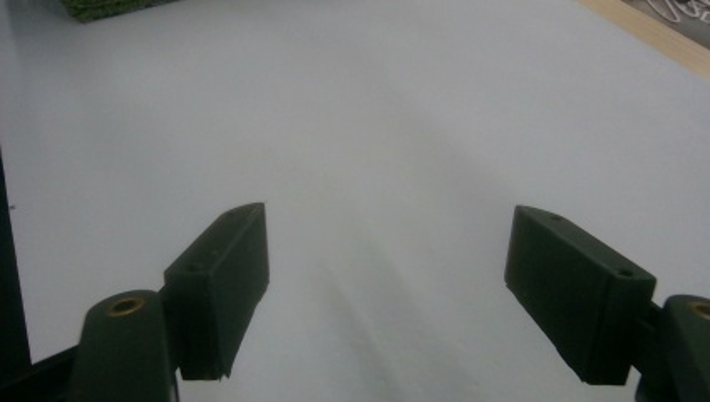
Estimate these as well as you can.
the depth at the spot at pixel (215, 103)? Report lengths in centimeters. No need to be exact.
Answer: 26 centimeters
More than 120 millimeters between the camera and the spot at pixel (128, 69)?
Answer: Yes
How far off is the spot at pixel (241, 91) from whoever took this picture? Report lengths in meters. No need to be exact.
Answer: 0.27 meters
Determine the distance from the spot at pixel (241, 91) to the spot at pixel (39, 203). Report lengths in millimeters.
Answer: 144 millimeters
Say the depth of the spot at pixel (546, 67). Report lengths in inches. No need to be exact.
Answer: 12 inches
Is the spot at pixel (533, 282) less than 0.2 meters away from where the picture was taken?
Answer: Yes
